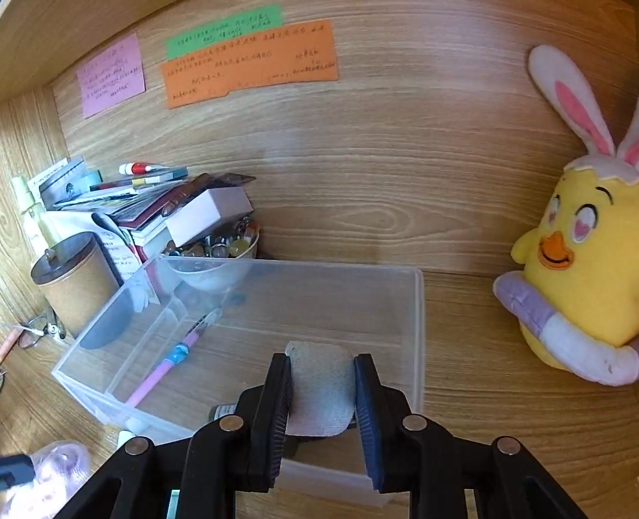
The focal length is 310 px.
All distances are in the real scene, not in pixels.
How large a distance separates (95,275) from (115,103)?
246 mm

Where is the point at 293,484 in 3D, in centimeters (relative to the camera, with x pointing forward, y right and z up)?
(15.5, -1.6, -13.8)

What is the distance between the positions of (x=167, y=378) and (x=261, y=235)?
0.204 metres

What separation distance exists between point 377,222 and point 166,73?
0.308m

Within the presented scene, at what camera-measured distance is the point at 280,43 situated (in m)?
0.251

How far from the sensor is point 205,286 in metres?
0.308

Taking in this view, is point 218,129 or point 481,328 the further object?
point 218,129

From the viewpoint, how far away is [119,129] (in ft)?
1.141

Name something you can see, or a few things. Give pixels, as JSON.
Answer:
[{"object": "clear plastic bin", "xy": [418, 337]}]

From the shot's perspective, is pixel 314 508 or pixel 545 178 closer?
pixel 314 508

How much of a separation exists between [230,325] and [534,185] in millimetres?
340

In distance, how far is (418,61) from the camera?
0.230m

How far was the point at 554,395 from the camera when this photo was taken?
7.33 inches

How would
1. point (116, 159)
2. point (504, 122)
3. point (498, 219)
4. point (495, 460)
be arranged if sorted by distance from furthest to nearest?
point (116, 159), point (498, 219), point (504, 122), point (495, 460)

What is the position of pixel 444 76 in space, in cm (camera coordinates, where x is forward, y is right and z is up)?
(23.1, 11.2, 16.8)

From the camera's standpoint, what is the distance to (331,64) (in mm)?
254

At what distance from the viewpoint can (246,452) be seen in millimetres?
68

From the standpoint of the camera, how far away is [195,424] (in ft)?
0.682
